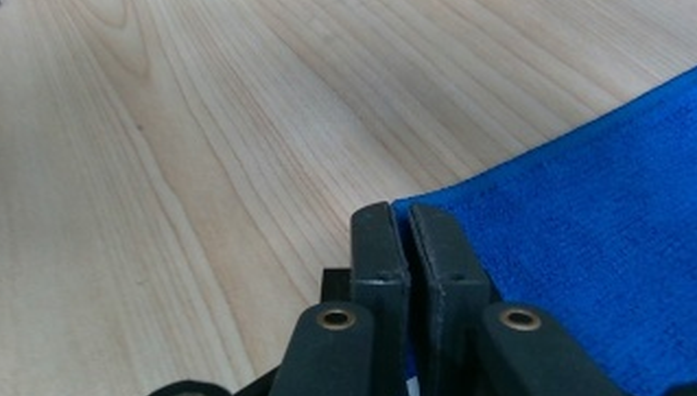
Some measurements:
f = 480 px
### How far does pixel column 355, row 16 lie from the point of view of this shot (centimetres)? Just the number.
20.1

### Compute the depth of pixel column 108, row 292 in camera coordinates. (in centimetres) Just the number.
14.1

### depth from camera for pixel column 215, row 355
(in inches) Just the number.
5.0

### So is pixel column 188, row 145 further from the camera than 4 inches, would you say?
Yes

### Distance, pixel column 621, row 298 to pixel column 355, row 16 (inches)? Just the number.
5.8

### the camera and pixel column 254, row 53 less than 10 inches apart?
Yes

